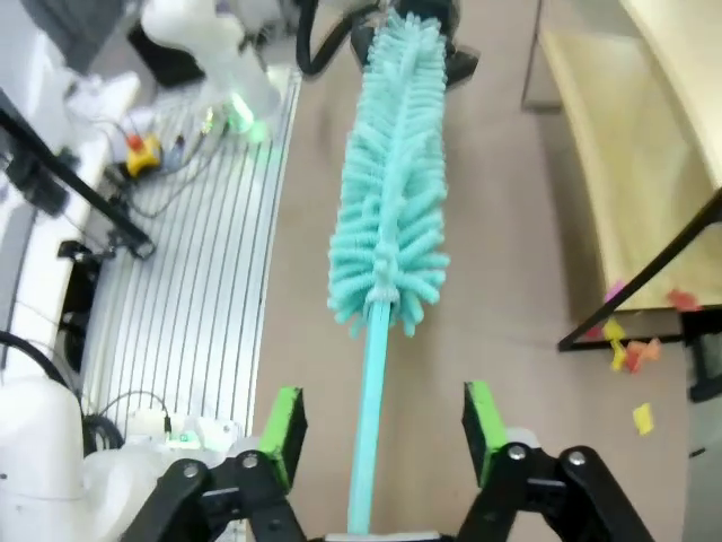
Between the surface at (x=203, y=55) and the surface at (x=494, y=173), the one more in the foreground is the surface at (x=494, y=173).
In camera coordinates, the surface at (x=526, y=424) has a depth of 44.6 centimetres.
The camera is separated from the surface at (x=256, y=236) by 77.3 centimetres.
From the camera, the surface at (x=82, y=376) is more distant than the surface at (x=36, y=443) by 44.4 centimetres.
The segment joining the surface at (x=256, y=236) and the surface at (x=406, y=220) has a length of 58.2 centimetres.
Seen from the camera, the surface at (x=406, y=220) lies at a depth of 24.0 centimetres.
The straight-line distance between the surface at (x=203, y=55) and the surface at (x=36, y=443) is 71.5 centimetres.
